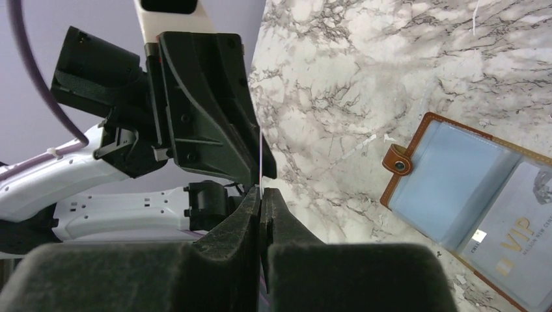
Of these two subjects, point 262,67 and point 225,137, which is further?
point 262,67

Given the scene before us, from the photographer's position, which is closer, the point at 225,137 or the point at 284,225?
the point at 284,225

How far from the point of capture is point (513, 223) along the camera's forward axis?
0.203m

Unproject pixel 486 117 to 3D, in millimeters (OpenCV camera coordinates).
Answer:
(176, -34, 236)

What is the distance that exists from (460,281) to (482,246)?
0.042 m

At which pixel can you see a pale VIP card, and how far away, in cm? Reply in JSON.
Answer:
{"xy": [514, 244], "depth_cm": 20.1}

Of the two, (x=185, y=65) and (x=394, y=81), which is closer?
(x=185, y=65)

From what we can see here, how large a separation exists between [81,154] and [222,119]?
9.43 inches

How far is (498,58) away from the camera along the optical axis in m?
0.233

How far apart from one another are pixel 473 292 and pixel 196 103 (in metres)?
0.264

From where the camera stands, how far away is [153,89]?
0.216 m

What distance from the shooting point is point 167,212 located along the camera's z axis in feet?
1.519

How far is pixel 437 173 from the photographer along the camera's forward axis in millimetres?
248

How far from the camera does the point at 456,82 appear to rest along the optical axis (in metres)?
0.261

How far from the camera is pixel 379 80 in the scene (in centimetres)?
34.3

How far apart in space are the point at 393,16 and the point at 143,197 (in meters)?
0.452

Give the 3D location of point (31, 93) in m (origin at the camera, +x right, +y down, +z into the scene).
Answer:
(-0.517, -0.136, 0.585)

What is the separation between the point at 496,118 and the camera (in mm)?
229
